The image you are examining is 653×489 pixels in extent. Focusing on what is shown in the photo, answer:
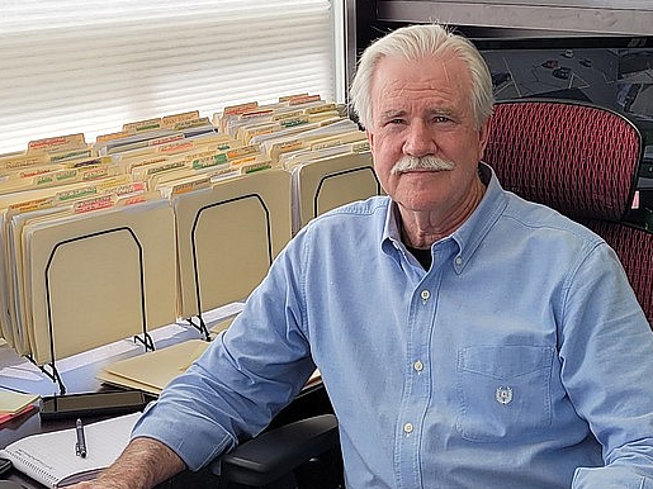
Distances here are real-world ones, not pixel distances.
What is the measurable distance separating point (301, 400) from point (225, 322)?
1.51 feet

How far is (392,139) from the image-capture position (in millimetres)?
1933

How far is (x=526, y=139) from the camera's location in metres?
2.07

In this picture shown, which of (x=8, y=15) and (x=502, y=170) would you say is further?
(x=8, y=15)

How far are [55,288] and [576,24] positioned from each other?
1.40m

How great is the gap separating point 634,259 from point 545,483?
44 cm

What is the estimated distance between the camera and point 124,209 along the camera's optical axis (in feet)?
7.42

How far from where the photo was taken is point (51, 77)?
8.82ft

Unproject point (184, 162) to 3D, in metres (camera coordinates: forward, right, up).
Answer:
(2.49, -0.28, 0.16)

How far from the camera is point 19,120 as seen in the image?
265 cm

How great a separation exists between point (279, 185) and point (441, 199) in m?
0.69

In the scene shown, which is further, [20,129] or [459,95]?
[20,129]

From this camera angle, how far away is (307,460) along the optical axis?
2.00 metres

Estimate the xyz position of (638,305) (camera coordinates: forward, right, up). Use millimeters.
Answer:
(1825, 434, -85)

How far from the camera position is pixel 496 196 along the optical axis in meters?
1.95

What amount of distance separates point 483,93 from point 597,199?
26 cm

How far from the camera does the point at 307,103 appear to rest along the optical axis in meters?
3.02

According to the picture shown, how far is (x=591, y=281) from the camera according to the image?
183 centimetres

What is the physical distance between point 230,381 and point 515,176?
0.57m

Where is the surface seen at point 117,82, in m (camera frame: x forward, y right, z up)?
(2.83, -0.47, 0.37)

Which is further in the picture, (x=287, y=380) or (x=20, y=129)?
(x=20, y=129)
